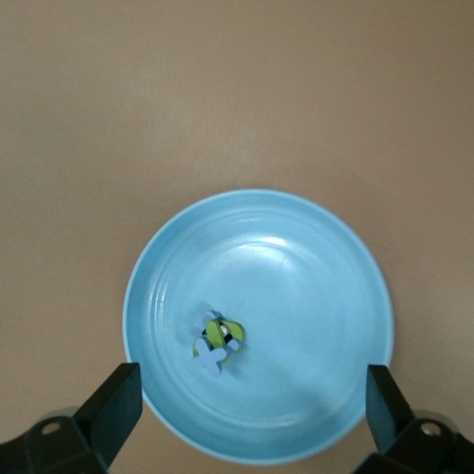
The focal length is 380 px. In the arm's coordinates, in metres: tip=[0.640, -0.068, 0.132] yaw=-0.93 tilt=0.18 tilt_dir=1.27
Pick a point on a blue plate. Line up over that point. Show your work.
Blue plate: at (262, 257)
Going straight down, the gripper lands at: (284, 330)
Error right in the image ~ -0.017 m
Error up in the image ~ 0.058 m
Image right, in the arm's axes = (cos(yaw), sin(yaw)) = (cos(-0.93), sin(-0.93)) = (0.598, -0.802)
Image up, in the arm's axes = (-sin(yaw), cos(yaw)) = (0.802, 0.598)
Move = error right * image right + error up * image up = -0.017 * (0.598, -0.802) + 0.058 * (0.802, 0.598) = (0.036, 0.048) m
New position = tip + move = (0.640, -0.068) + (0.036, 0.048) = (0.676, -0.020) m
Length of the move = sqrt(0.036**2 + 0.048**2) = 0.060 m
Lined up before the move (within 0.02 m)? 0.060 >= 0.02, so no
